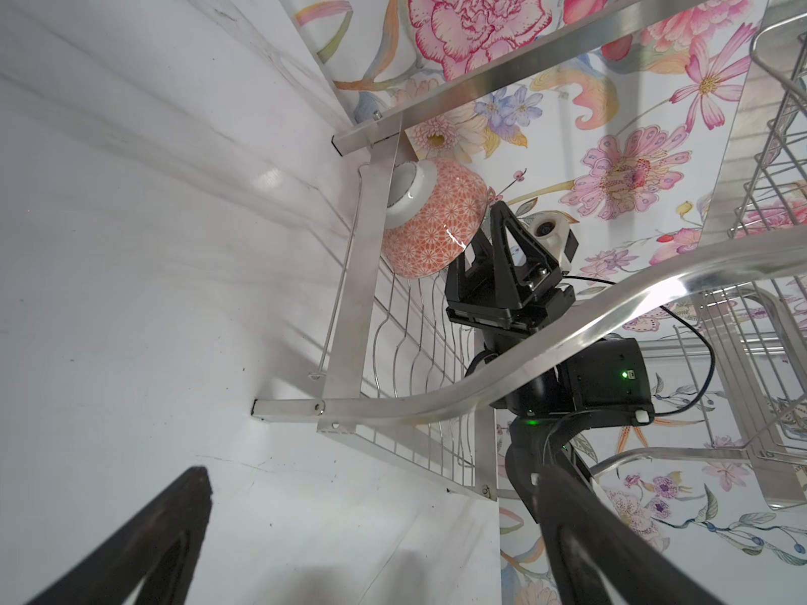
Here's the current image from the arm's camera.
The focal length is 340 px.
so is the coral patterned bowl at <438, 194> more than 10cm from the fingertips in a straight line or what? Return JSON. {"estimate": true}
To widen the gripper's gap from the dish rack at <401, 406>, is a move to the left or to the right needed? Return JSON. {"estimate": "left"}
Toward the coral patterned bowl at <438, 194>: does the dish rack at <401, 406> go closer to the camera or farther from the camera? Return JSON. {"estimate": "farther"}
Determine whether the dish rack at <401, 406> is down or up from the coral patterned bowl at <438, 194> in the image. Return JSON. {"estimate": "down"}
